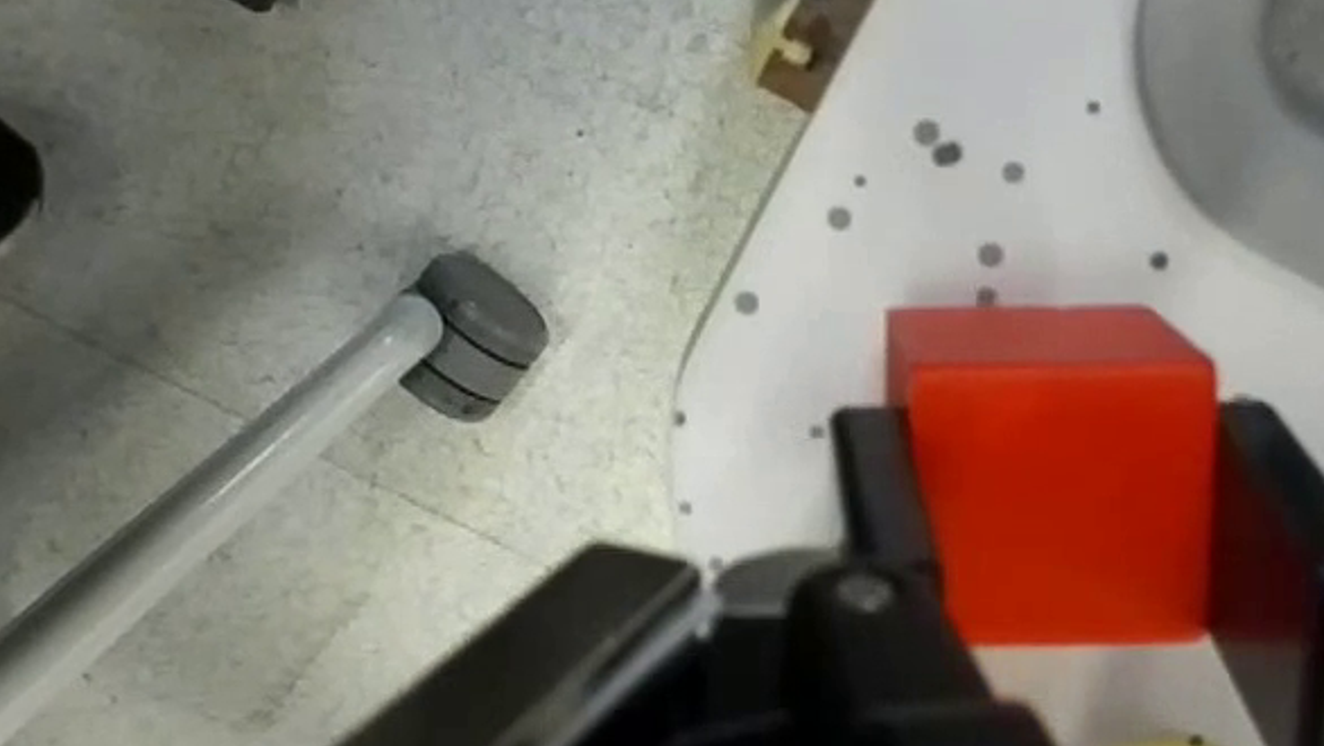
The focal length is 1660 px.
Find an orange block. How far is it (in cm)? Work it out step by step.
Position in the image: (1051, 394)
Edges: (1050, 309), (1055, 644)
Span in the image = sqrt((1055 - 1050)^2 + (644 - 309)^2) = 335 px
Actual span: about 3.6 cm
Distance from the camera = focal length * actual span / span in the image = 1660 * 3.6 / 335 = 17.8 cm
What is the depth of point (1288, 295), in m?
0.198
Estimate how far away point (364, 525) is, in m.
0.805
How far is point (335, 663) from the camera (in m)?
0.826
